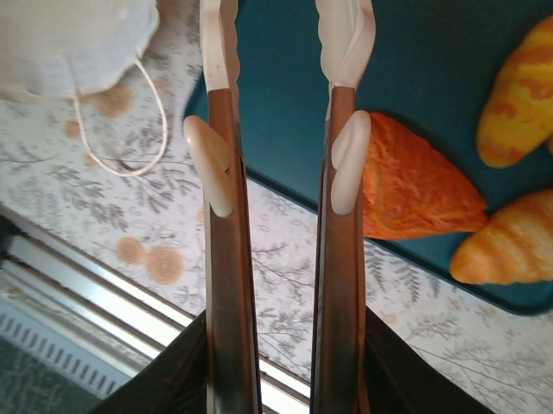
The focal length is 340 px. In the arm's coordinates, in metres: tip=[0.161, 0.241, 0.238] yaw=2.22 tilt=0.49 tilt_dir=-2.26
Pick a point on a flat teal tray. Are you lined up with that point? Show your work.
Flat teal tray: at (276, 129)
Going straight down, the gripper lands at: (312, 245)
Error right in the picture ≈ -0.032 m
Error up in the picture ≈ 0.111 m
Picture right, in the arm's axes = (cos(yaw), sin(yaw)) = (cos(2.22), sin(2.22)) = (-0.605, 0.797)
Picture up, in the arm's axes = (-sin(yaw), cos(yaw)) = (-0.797, -0.605)
Move = error right · picture right + error up · picture up = -0.032 · (-0.605, 0.797) + 0.111 · (-0.797, -0.605) = (-0.069, -0.093) m
Goal = tip + move = (0.161, 0.241) + (-0.069, -0.093) = (0.092, 0.148) m
Distance to move = √((-0.069)² + (-0.093)²) = 0.116 m
Lined up (within 0.02 m)? 0.116 ≥ 0.02, so no
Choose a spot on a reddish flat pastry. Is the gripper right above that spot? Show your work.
Reddish flat pastry: at (415, 186)
Going straight down, the gripper lands at: (312, 245)
Error right in the picture ≈ 0.082 m
Error up in the picture ≈ 0.051 m
Picture right, in the arm's axes = (cos(yaw), sin(yaw)) = (cos(2.22), sin(2.22)) = (-0.605, 0.797)
Picture up, in the arm's axes = (-sin(yaw), cos(yaw)) = (-0.797, -0.605)
Move = error right · picture right + error up · picture up = 0.082 · (-0.605, 0.797) + 0.051 · (-0.797, -0.605) = (-0.090, 0.034) m
Goal = tip + move = (0.161, 0.241) + (-0.090, 0.034) = (0.071, 0.275) m
Distance to move = √((-0.090)² + 0.034²) = 0.096 m
Lined up (within 0.02 m)? 0.096 ≥ 0.02, so no
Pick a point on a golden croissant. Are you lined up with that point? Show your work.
Golden croissant: at (510, 241)
Going straight down, the gripper lands at: (312, 245)
Error right in the picture ≈ 0.155 m
Error up in the picture ≈ 0.006 m
Picture right, in the arm's axes = (cos(yaw), sin(yaw)) = (cos(2.22), sin(2.22)) = (-0.605, 0.797)
Picture up, in the arm's axes = (-sin(yaw), cos(yaw)) = (-0.797, -0.605)
Move = error right · picture right + error up · picture up = 0.155 · (-0.605, 0.797) + 0.006 · (-0.797, -0.605) = (-0.099, 0.120) m
Goal = tip + move = (0.161, 0.241) + (-0.099, 0.120) = (0.062, 0.361) m
Distance to move = √((-0.099)² + 0.120²) = 0.156 m
Lined up (within 0.02 m)? 0.156 ≥ 0.02, so no
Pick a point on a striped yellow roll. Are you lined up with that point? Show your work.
Striped yellow roll: at (518, 95)
Going straight down, the gripper lands at: (312, 245)
Error right in the picture ≈ 0.163 m
Error up in the picture ≈ 0.119 m
Picture right, in the arm's axes = (cos(yaw), sin(yaw)) = (cos(2.22), sin(2.22)) = (-0.605, 0.797)
Picture up, in the arm's axes = (-sin(yaw), cos(yaw)) = (-0.797, -0.605)
Move = error right · picture right + error up · picture up = 0.163 · (-0.605, 0.797) + 0.119 · (-0.797, -0.605) = (-0.193, 0.058) m
Goal = tip + move = (0.161, 0.241) + (-0.193, 0.058) = (-0.032, 0.299) m
Distance to move = √((-0.193)² + 0.058²) = 0.202 m
Lined up (within 0.02 m)? 0.202 ≥ 0.02, so no
